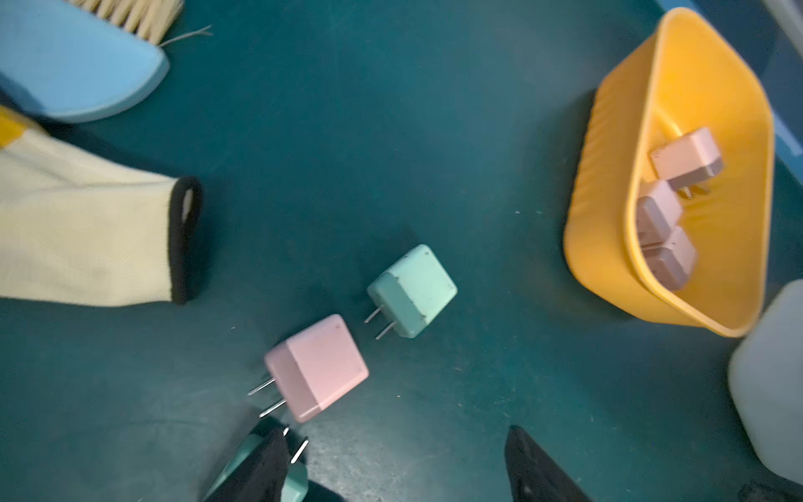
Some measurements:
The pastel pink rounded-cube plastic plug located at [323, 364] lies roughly 3 in from the fingertips.
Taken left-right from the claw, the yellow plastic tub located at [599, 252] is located 6 in to the right.
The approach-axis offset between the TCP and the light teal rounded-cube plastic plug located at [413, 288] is 3 in.
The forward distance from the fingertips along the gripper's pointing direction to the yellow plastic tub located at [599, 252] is 5 in.
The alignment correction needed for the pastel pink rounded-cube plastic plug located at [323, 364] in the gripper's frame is 2 in to the left and 1 in down.
